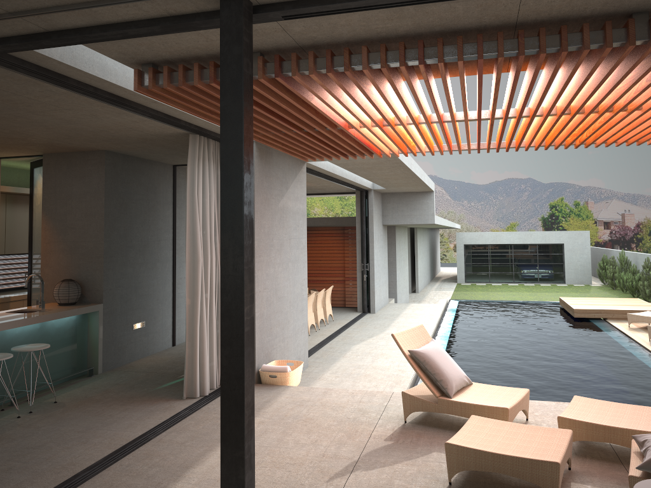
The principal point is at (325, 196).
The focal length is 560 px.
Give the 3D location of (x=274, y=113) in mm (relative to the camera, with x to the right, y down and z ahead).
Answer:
(-428, -699, 4702)

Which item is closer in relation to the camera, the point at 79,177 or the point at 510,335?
the point at 79,177

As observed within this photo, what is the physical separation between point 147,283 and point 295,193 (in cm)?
259

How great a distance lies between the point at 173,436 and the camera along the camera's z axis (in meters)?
5.06

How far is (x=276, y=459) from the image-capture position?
450cm

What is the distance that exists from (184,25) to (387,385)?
20.1ft

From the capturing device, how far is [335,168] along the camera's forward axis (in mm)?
10984

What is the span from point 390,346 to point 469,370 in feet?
6.86

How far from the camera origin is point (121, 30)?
10.1ft

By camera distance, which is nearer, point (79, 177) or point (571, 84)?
point (571, 84)

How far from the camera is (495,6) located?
9.57 feet

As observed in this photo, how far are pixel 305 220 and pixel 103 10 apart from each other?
20.6 feet

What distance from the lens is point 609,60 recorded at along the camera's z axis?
136 inches

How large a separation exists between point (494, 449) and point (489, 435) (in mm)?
300

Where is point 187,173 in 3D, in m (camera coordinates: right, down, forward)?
(-1.55, -0.26, 6.32)

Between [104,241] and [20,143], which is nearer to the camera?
[20,143]

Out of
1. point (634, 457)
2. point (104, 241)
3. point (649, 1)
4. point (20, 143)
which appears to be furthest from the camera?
point (104, 241)

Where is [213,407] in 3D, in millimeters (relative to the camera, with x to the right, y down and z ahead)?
(-1170, 2210, 5889)

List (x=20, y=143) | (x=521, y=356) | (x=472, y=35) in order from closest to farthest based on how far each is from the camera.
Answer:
(x=472, y=35), (x=20, y=143), (x=521, y=356)

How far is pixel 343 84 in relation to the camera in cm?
374

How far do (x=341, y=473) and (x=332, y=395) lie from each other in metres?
2.04

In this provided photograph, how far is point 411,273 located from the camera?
26.1 meters

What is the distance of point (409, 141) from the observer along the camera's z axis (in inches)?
254
